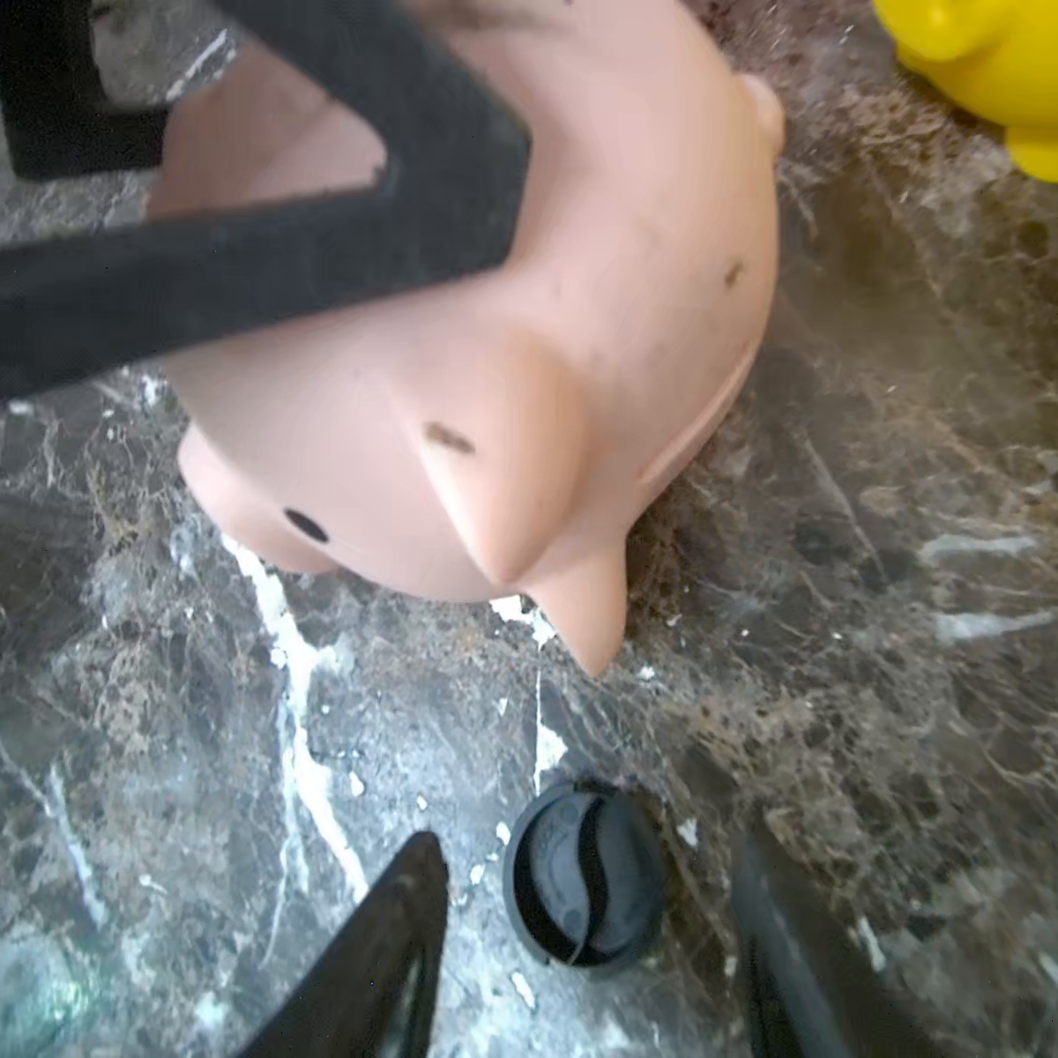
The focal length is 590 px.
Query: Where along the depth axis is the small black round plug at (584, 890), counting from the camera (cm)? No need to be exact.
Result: Around 13 centimetres.
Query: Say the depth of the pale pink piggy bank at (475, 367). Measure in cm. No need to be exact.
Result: About 7 centimetres.
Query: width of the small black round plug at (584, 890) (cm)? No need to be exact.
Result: 4 centimetres or so.
